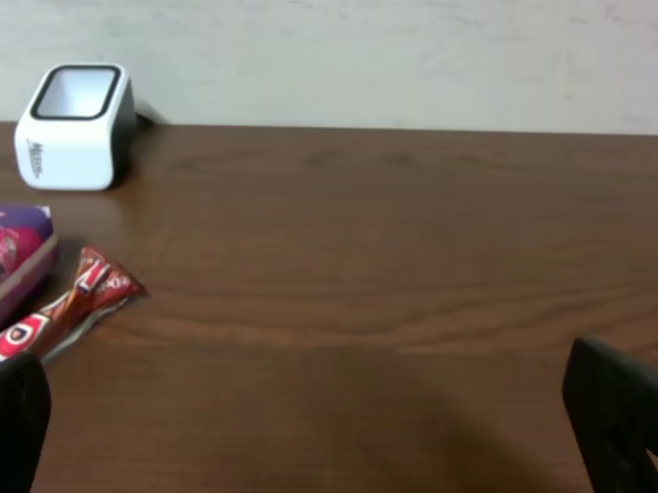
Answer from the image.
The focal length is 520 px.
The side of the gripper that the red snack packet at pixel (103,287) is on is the left.
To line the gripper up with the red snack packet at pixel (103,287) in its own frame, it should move 5 inches left and 5 inches down.
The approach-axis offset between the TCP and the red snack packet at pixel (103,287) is 8 inches.
